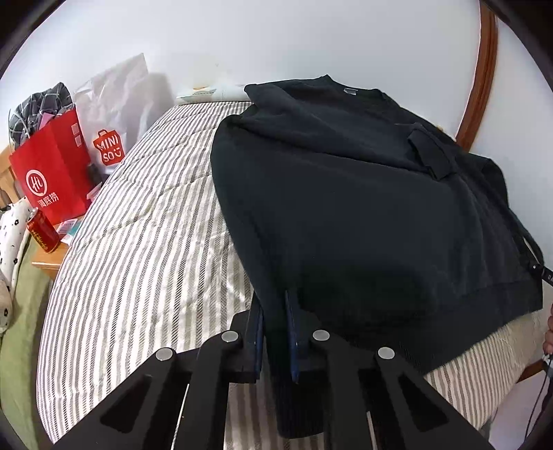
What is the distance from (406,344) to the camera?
0.352ft

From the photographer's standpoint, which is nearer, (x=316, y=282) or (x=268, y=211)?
(x=316, y=282)

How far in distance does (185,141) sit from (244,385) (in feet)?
1.036

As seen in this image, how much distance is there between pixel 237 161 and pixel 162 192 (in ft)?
0.286

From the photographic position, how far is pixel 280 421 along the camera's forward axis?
84mm

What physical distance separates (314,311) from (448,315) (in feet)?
0.382

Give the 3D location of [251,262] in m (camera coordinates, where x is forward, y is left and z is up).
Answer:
(0.129, 0.013, -0.014)

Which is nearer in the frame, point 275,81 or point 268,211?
point 268,211

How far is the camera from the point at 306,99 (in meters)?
0.386

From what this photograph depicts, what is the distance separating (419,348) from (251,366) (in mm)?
117

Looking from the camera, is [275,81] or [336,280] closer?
[336,280]

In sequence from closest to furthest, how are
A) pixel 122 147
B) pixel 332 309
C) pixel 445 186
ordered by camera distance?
1. pixel 332 309
2. pixel 445 186
3. pixel 122 147

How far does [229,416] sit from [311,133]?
0.308 metres

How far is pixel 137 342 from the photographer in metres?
0.107

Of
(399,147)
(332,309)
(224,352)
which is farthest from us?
(399,147)

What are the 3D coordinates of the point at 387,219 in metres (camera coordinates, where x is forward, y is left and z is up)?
(0.176, -0.105, 0.018)

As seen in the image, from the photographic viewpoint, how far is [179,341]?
0.113 metres

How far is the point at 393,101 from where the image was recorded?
1.419 ft

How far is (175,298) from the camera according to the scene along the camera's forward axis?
5.16 inches

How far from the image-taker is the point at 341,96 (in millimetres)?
410

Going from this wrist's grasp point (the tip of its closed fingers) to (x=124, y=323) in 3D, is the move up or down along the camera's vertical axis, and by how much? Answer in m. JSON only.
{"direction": "down", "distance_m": 0.024}

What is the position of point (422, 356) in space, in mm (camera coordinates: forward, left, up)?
(102, -102, -80)

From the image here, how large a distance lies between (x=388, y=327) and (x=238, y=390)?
100 millimetres

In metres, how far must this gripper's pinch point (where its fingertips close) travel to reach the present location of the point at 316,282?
0.028

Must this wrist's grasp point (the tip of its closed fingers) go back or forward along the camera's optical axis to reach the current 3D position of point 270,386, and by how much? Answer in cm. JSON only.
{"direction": "back", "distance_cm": 3.1}

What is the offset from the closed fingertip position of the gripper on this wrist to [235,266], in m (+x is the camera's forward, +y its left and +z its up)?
(0.021, 0.027, 0.015)

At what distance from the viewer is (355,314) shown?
0.395 ft
